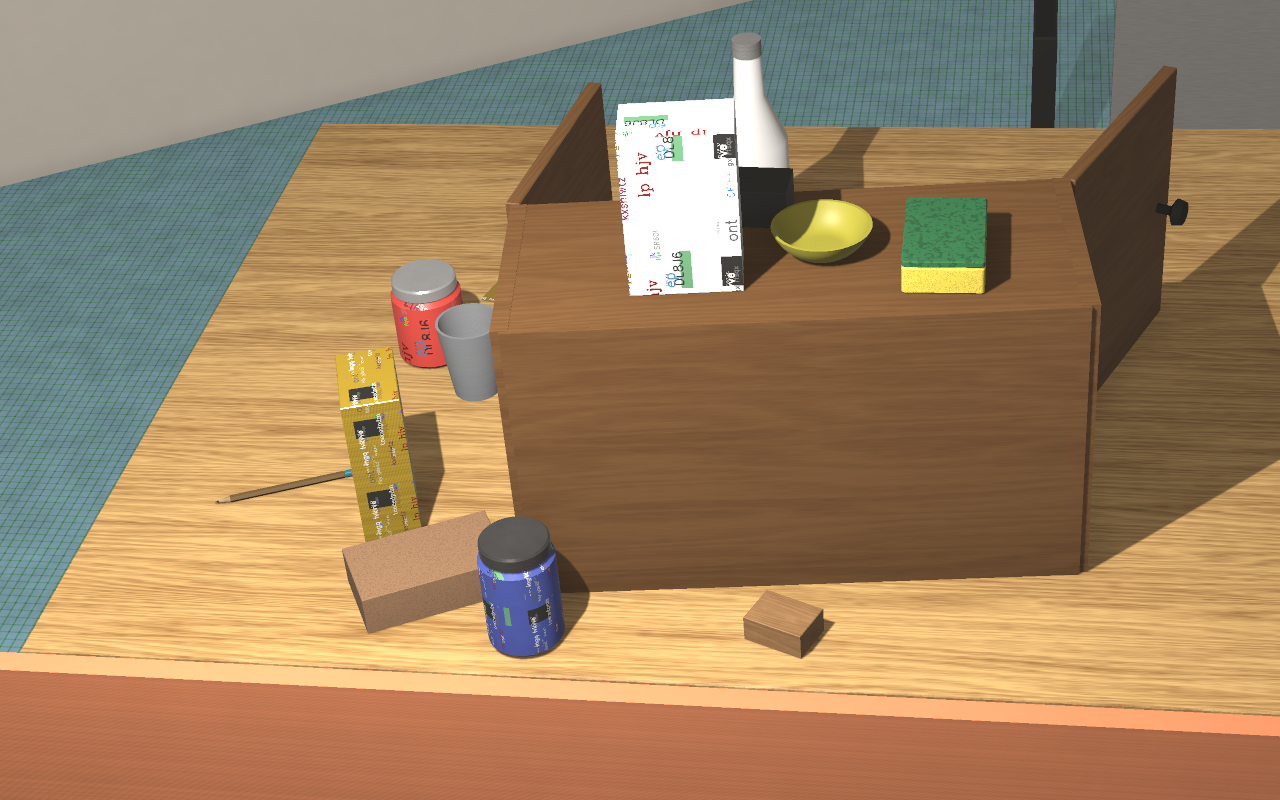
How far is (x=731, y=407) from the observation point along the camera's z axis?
187.6cm

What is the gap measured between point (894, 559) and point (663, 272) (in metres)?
0.34

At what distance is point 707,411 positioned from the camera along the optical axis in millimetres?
1880

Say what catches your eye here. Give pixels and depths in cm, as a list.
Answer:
- jar (520, 586): 188.2 cm
- box (377, 442): 201.3 cm

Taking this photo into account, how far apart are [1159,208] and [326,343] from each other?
0.89 meters

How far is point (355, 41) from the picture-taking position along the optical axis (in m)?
4.74

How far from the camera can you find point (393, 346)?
7.759ft

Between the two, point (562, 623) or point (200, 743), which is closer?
point (200, 743)

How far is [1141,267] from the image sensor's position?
7.245 ft

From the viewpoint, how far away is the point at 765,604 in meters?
1.93

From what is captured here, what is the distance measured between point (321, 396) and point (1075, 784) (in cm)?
100.4

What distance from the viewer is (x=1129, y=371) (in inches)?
87.42

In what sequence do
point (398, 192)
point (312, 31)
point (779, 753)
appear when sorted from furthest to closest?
1. point (312, 31)
2. point (398, 192)
3. point (779, 753)

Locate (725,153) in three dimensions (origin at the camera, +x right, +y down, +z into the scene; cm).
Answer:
(7.0, -20.2, 179.0)

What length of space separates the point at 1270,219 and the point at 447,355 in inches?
36.83

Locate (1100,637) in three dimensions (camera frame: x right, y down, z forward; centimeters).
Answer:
(40.0, 20.6, 189.9)

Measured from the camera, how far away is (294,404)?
2.29 metres

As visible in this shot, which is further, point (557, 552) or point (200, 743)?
point (557, 552)
